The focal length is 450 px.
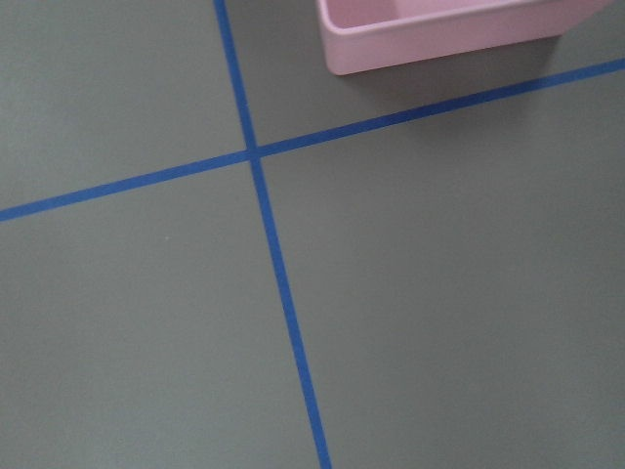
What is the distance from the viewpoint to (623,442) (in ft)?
1.337

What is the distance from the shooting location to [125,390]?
405 mm

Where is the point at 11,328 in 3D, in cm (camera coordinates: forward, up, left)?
(40.5, -8.2, 27.0)

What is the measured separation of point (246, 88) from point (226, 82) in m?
0.019

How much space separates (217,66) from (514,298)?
33.7 cm

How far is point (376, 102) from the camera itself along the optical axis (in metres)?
0.406

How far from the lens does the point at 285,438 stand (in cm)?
40.6

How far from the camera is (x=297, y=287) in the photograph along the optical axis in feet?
1.333

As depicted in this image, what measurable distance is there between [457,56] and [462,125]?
6.2cm

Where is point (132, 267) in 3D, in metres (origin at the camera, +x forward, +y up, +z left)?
(0.405, -0.027, 0.161)

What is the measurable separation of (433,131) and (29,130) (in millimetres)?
361

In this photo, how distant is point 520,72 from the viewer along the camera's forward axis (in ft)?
1.335

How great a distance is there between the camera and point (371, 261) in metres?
0.407

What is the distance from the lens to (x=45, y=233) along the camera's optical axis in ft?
1.329

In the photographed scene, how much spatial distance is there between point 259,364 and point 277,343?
0.083ft

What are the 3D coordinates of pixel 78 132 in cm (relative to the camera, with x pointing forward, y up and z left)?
(40.5, 9.4, 20.9)

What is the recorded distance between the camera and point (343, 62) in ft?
1.176

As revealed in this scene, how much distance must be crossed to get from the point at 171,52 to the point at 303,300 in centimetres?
25.1
